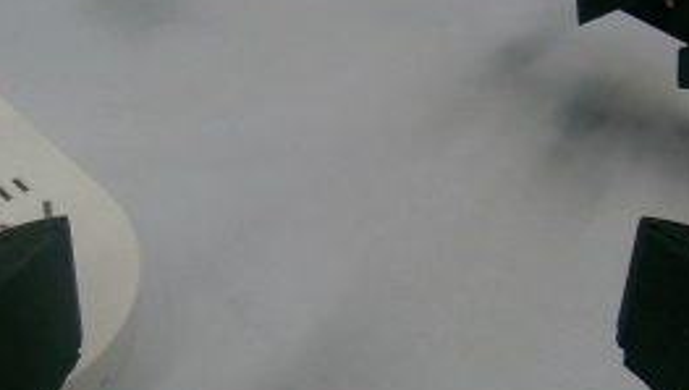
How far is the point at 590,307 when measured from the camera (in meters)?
0.28

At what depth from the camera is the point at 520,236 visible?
0.30 meters

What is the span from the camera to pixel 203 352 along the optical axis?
0.650ft

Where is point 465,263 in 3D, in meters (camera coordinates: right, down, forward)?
(0.056, 0.032, 0.272)

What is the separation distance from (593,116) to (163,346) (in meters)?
0.34

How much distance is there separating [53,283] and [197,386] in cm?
12.6

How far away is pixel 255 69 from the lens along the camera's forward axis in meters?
0.32

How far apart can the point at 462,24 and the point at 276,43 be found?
0.17 m

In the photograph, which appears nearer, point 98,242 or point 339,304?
point 98,242

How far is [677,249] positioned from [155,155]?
220 mm

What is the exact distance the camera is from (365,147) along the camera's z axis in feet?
1.00

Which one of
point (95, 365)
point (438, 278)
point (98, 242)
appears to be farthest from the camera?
point (438, 278)

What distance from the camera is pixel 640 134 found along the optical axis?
0.41 metres

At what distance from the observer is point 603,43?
19.94 inches

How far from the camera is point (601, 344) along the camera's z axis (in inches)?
10.43

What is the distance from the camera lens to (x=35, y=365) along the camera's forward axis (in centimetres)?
7.2

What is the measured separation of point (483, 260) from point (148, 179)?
0.16m

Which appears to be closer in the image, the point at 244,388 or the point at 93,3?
the point at 244,388

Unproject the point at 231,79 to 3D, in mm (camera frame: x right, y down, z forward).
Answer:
(-63, -64, 309)

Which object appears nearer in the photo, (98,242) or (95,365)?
(95,365)

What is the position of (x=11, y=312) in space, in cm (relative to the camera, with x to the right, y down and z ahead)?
(-4.1, 1.5, 6.7)

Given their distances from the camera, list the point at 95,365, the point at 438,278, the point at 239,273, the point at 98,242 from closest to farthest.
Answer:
the point at 95,365 → the point at 98,242 → the point at 239,273 → the point at 438,278

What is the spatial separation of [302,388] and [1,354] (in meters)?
0.15
